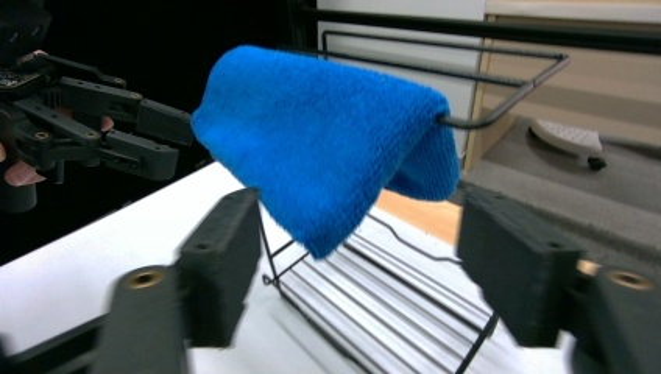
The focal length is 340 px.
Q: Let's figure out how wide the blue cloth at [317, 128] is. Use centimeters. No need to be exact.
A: 8 centimeters
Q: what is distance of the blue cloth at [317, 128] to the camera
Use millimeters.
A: 153 millimeters
